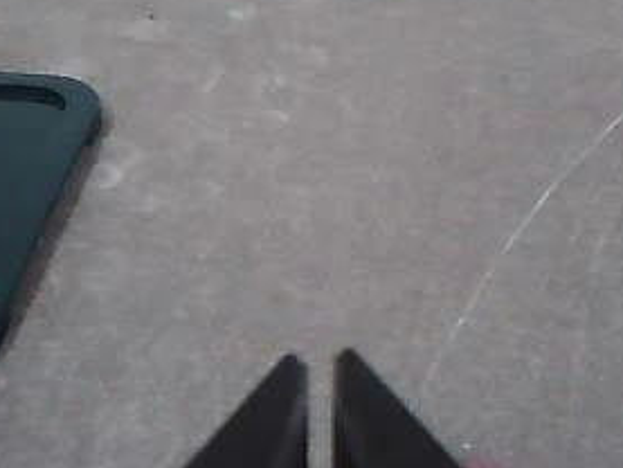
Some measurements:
### Which one is farther, camera-wise: the point at (73, 264) or the point at (387, 86)?
The point at (387, 86)

### In this image, which is closer: the point at (309, 86) or the point at (30, 415)?
The point at (30, 415)

### quick check: the point at (214, 172) or the point at (230, 426) closer to cam?
The point at (230, 426)

### Depth estimate for the point at (280, 50), please. (in mm)
About 433 mm

### Estimate the true distance between the point at (230, 426) and the point at (387, 86). (in mm)
About 322 mm

